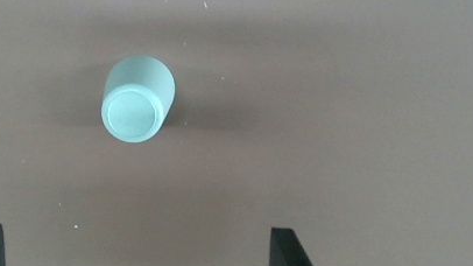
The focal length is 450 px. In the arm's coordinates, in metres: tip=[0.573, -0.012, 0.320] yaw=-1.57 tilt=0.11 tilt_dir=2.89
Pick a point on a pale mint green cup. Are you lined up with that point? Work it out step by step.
Pale mint green cup: pixel (136, 99)
Where the gripper would land: (166, 62)
Gap right in the picture ~ -0.024 m
Gap up in the picture ~ -0.017 m
Picture right, in the arm's axes = (cos(yaw), sin(yaw)) = (cos(-1.57), sin(-1.57)) = (0.001, -1.000)
Picture up, in the arm's axes = (-sin(yaw), cos(yaw)) = (1.000, 0.001)
Move = gap right * picture right + gap up * picture up = -0.024 * (0.001, -1.000) + (-0.017) * (1.000, 0.001) = (-0.017, 0.024) m
Goal = tip + move = (0.573, -0.012) + (-0.017, 0.024) = (0.556, 0.012) m
Length of the move = sqrt((-0.017)**2 + 0.024**2) = 0.029 m
Lined up (within 0.02 m)? 0.029 >= 0.02, so no
